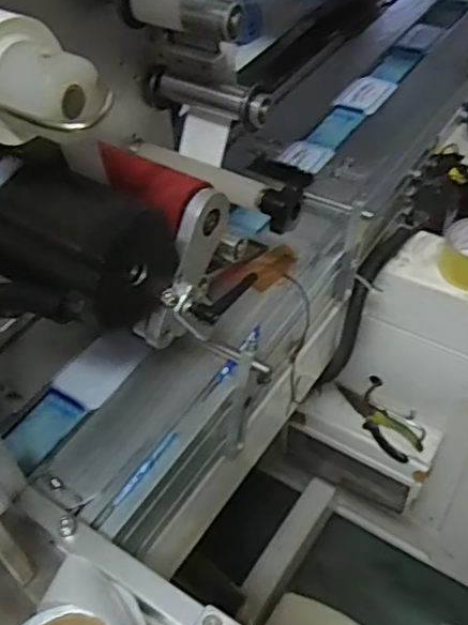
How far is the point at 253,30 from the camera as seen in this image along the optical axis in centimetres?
116.5

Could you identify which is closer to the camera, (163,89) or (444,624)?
(163,89)

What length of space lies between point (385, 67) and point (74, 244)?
0.751 metres

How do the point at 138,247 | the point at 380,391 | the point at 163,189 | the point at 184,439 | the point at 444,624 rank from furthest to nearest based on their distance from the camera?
the point at 444,624, the point at 380,391, the point at 184,439, the point at 163,189, the point at 138,247

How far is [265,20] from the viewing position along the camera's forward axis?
1173 millimetres

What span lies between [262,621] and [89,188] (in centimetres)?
85.0

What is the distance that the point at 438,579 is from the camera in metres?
1.319

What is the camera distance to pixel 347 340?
0.845 meters

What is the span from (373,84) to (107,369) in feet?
1.977

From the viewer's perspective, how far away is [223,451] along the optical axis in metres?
0.656

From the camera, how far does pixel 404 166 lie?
855mm

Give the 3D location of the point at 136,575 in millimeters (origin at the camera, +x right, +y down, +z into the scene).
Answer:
(-74, 198, 479)

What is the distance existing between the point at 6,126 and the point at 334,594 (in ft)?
4.114

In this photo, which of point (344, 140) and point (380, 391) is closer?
point (344, 140)

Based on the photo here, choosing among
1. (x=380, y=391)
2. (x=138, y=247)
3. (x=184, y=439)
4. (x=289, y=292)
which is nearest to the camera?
(x=138, y=247)

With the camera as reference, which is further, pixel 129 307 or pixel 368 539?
pixel 368 539

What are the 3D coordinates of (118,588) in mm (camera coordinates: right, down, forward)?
(-86, 206, 472)

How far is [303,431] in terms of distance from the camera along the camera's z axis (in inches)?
41.68

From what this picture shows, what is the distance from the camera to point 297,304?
0.698 metres

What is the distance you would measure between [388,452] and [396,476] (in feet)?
0.147

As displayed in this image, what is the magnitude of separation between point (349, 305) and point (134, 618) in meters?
0.486

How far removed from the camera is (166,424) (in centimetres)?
60.8

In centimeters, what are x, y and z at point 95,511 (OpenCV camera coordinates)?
(-11.8, 16.9, 54.2)
